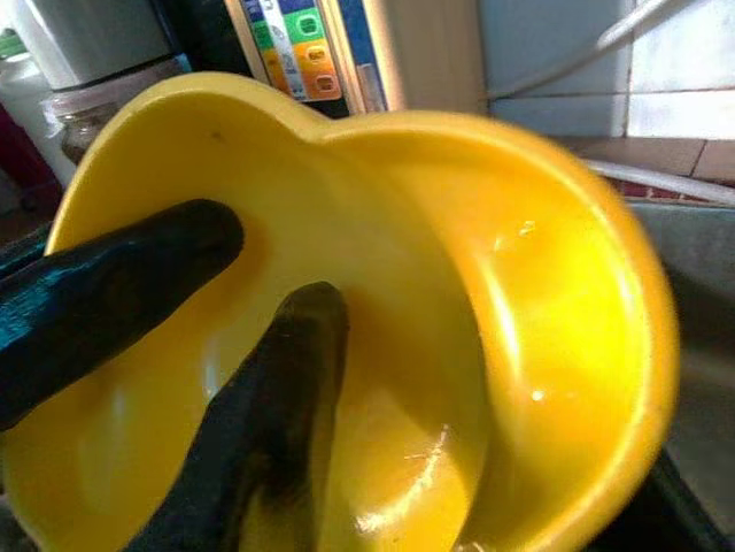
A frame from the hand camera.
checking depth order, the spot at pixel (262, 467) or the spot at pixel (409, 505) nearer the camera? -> In the depth comparison of the spot at pixel (262, 467) and the spot at pixel (409, 505), the closer one is the spot at pixel (262, 467).
